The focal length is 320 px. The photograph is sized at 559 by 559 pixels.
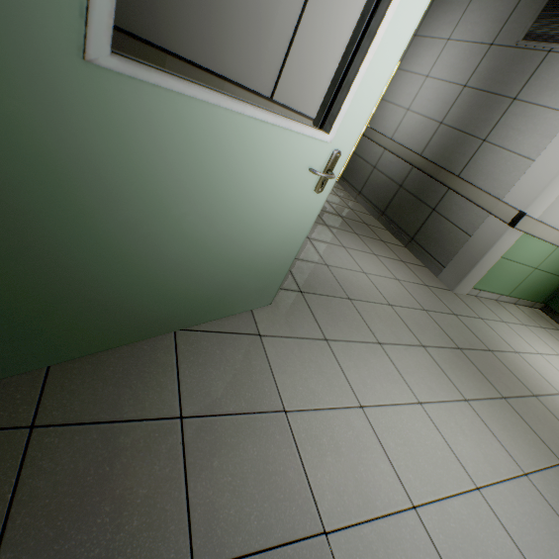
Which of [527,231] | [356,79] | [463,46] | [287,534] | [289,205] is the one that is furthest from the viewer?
[463,46]

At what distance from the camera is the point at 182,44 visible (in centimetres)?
135

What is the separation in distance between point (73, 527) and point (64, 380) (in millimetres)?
521

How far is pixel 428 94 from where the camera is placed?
4828mm

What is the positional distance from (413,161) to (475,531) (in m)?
4.65

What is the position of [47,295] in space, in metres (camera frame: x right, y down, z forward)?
(-0.75, 0.05, 1.03)

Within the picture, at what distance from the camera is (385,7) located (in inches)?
46.6

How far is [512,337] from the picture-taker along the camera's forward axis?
11.8 feet

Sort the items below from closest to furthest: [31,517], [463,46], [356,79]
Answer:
[31,517], [356,79], [463,46]

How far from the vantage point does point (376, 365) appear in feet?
7.02

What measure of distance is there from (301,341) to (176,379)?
0.84 m

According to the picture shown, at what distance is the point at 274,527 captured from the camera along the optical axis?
1126mm

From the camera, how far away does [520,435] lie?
218cm

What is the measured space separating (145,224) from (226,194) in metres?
0.33

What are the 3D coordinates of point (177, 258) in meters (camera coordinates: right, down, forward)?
(-0.42, -0.08, 1.31)

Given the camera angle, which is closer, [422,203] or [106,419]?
[106,419]

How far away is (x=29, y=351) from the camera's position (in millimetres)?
1124

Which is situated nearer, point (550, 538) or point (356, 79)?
point (356, 79)

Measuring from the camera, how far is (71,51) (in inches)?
27.7

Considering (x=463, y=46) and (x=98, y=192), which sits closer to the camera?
(x=98, y=192)

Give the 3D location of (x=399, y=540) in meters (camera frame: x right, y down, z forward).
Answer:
(0.49, 1.06, 1.27)

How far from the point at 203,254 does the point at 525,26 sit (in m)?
4.89

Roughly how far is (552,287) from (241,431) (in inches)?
218
